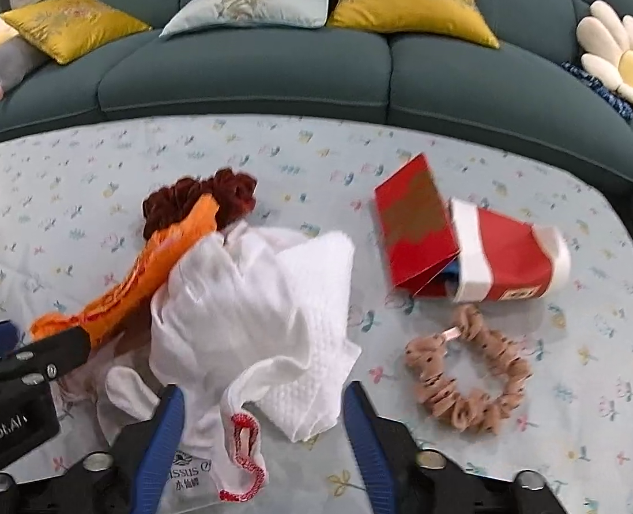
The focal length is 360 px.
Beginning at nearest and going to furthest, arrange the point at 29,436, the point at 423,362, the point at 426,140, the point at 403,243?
the point at 29,436 → the point at 423,362 → the point at 403,243 → the point at 426,140

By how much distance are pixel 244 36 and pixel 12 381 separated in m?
0.86

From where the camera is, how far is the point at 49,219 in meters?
0.27

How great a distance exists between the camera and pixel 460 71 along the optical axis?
64.1 centimetres

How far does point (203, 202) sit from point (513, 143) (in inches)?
28.27

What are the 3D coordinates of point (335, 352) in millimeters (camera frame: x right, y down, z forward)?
(10, 47, 171)

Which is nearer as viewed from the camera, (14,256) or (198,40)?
(14,256)

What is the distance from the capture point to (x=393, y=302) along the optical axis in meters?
0.22

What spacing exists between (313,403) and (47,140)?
49.5cm

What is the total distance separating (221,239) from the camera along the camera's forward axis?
16.2 cm

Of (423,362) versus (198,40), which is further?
(198,40)

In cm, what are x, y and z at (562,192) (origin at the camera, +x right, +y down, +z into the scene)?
(26.4, -7.7, 31.2)

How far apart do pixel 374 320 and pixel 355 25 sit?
82.5 centimetres

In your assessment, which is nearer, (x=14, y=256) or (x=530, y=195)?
(x=14, y=256)

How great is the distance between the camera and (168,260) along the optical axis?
167 mm

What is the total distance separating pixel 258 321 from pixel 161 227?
13.1 centimetres

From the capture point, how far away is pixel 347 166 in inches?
12.25

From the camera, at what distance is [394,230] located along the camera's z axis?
9.53 inches

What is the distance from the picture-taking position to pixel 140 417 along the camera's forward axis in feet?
0.47

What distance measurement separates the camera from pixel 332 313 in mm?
174

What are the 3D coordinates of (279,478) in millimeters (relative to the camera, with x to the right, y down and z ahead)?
(-16, 108, 151)

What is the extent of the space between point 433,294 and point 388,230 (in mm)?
55

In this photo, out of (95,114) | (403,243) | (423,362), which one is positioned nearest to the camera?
(423,362)
